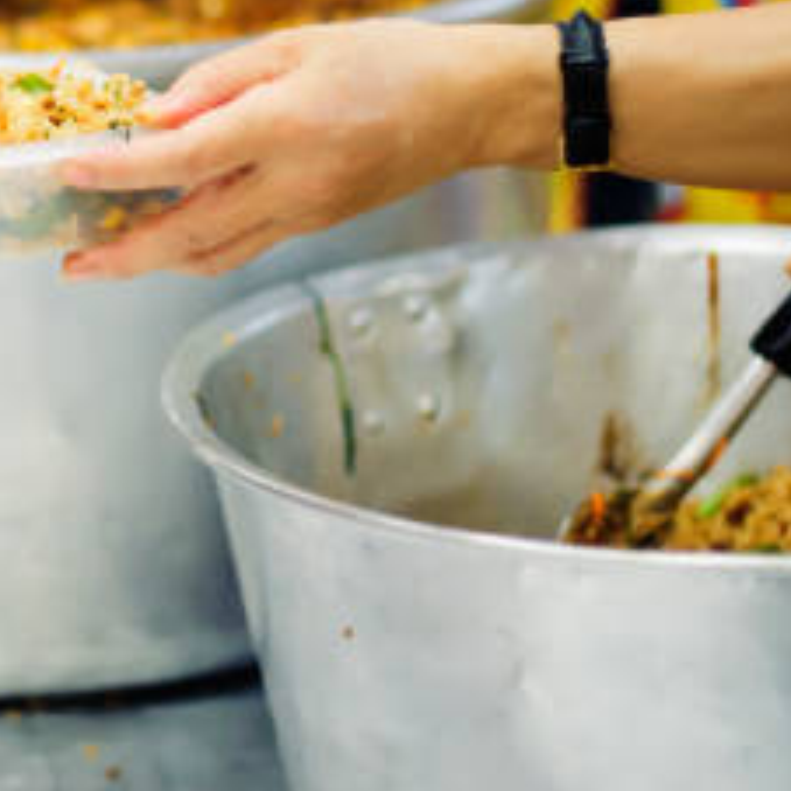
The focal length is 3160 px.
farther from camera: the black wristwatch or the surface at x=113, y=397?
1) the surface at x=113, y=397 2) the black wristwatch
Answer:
1
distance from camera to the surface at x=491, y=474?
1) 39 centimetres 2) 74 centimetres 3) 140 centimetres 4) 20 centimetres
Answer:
3
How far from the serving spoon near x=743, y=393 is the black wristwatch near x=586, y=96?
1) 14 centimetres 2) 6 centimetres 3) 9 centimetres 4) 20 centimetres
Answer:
4
